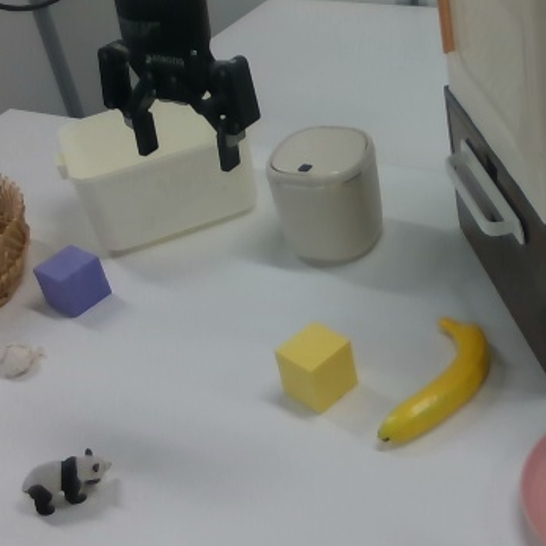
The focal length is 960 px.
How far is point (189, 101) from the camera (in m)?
0.821
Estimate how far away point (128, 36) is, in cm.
79.1
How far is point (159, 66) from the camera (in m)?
0.825
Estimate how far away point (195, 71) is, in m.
0.810
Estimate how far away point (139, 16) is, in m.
0.775
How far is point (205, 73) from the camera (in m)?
0.810
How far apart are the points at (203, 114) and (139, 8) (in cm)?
10.4
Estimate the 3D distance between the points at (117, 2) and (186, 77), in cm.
8.3
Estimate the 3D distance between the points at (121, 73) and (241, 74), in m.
0.128
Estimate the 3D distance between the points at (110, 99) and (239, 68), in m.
0.142
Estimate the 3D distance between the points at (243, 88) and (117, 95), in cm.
13.3
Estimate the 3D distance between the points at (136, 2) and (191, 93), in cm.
8.8
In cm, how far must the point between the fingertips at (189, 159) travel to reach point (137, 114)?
6.2
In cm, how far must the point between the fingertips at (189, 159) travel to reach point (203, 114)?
7.0
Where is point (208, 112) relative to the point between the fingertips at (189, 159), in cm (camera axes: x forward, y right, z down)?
-5.5, 2.8, -3.7
